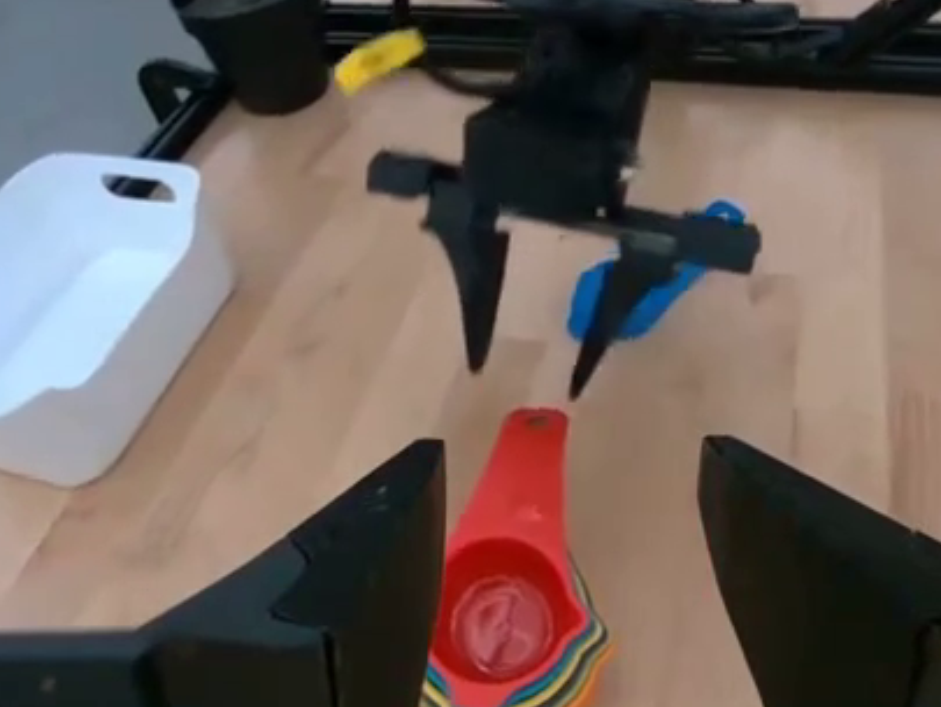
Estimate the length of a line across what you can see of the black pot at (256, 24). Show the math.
True size ~ 9.6 cm
Edges: (206, 50), (321, 14)
Size in pixels = sqrt((321 - 206)**2 + (50 - 14)**2) = 121 px
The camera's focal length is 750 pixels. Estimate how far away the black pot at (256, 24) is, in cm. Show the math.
Depth = focal length * true size / size in pixels = 750 * 9.6 / 121 = 59.5 cm
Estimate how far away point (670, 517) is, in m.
0.368
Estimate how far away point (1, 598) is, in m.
0.382
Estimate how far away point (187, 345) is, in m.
0.468
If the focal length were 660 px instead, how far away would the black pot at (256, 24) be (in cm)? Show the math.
Depth = focal length * true size / size in pixels = 660 * 9.6 / 121 = 52.4 cm
